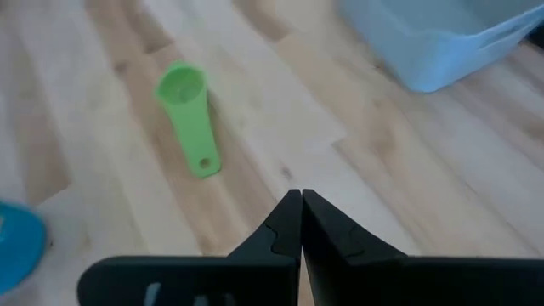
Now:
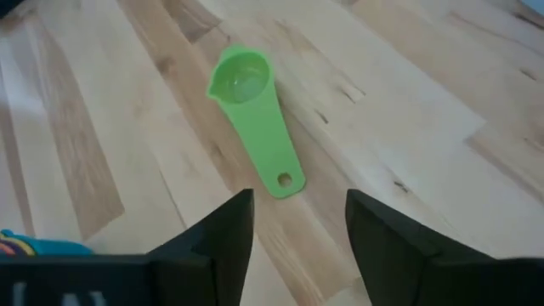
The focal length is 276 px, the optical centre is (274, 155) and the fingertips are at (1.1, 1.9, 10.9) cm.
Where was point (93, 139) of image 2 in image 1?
[50, 124]
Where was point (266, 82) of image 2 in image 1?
[200, 90]
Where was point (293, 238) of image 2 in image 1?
[207, 208]
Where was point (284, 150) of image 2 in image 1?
[207, 141]
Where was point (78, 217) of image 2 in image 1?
[26, 188]
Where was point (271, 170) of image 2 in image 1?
[196, 156]
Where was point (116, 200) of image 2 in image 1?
[64, 174]
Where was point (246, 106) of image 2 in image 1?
[183, 107]
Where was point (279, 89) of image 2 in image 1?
[211, 96]
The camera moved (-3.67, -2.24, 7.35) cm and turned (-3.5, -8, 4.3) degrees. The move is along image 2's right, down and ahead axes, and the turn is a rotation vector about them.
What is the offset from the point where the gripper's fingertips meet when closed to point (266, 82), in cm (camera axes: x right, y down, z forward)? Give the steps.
Match in image 1: (200, 90)
Lens distortion: small
With the camera's turn undone = (200, 90) rotated by (3.5, 8, -4.3) degrees = (234, 78)
Shift in x = 234 - 266 = -32 px
Pixels from centre = 234 - 274 = -40 px
Depth = (focal length × move right - pixels from centre × move ahead) / shift = (276 × (-3.67) - (-40) × 7.35) / (-32) = (-1012.92 - (-294)) / (-32) = -718.92 / (-32) = 22.5 cm
Right of the camera = (x - centre x) × depth / focal length = (266 - 274) × 22.5 / 276 = -0.7 cm
Down from the camera = (y - centre y) × depth / focal length = (82 - 155) × 22.5 / 276 = -6.0 cm
From the fingertips = (right, down, depth) - fingertips = (-0.7, -6.0, 22.5) - (1.1, 1.9, 10.9) = (-1.8, -7.9, 11.6) cm
Is that point where the fingertips would close? no
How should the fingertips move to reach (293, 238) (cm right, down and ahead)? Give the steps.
Match in image 1: (207, 208)
Lens distortion: small
With the camera's turn undone = (207, 208) rotated by (3.5, 8, -4.3) degrees = (251, 193)
Shift in y = 193 - 238 = -45 px
Pixels from centre = 193 - 155 = 38 px
Depth = (focal length × move down - pixels from centre × move ahead) / shift = (276 × (-2.24) - 38 × 7.35) / (-45) = (-618.24 - 279.3) / (-45) = -897.54 / (-45) = 19.9 cm
Right of the camera = (x - centre x) × depth / focal length = (293 - 274) × 19.9 / 276 = 1.4 cm
Down from the camera = (y - centre y) × depth / focal length = (238 - 155) × 19.9 / 276 = 6.0 cm
From the fingertips = (right, down, depth) - fingertips = (1.4, 6.0, 19.9) - (1.1, 1.9, 10.9) = (0.3, 4.1, 9.0) cm
Is that point where the fingertips would close? no
